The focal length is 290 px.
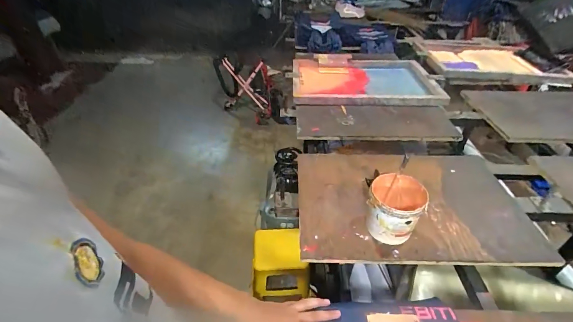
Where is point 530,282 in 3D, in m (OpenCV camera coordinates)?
(1.011, 0.505, 1.220)

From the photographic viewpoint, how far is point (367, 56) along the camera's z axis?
5.670 ft

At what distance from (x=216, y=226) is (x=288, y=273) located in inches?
32.36

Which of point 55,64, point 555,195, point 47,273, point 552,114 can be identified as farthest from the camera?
point 552,114

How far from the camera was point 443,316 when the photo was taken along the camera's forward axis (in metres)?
0.580

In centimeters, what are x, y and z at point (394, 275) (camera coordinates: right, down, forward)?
(47.6, 50.5, 129.8)

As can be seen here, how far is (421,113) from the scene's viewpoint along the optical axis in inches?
51.29

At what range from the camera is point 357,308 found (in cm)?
59.4

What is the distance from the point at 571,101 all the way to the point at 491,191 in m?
0.862

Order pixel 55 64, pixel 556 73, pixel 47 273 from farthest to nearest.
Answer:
pixel 556 73 > pixel 55 64 > pixel 47 273

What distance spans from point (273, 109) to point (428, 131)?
6.142 ft

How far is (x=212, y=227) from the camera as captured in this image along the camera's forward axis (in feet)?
6.840

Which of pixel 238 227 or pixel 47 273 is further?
pixel 238 227

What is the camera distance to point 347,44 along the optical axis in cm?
208.5

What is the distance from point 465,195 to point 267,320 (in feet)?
2.459

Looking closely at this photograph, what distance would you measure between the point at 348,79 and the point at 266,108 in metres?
1.501

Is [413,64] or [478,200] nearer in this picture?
[478,200]

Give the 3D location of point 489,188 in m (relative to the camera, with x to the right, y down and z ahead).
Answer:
(0.634, 0.086, 0.920)

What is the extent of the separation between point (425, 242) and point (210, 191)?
173.3cm

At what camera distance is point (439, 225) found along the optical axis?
75.2 centimetres

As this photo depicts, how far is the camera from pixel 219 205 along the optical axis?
2.118 m

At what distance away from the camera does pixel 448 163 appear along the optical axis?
95.6cm

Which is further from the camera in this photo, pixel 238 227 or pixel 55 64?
pixel 238 227
